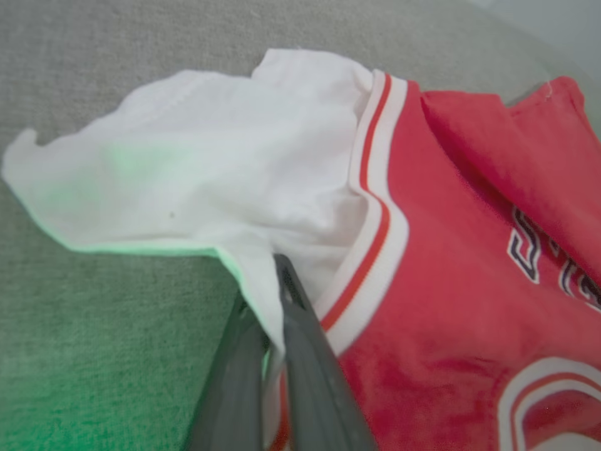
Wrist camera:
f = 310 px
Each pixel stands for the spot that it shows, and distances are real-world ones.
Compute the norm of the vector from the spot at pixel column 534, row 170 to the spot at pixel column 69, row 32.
21.3 cm
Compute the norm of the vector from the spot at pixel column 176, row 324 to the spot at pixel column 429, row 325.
8.0 cm
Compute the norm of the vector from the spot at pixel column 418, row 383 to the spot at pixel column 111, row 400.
9.6 cm
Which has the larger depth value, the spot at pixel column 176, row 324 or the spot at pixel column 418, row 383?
the spot at pixel column 418, row 383
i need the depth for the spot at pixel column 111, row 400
7.4 cm
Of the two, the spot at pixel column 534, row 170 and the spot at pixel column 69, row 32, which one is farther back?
the spot at pixel column 534, row 170
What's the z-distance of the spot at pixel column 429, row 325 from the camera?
10.5 cm
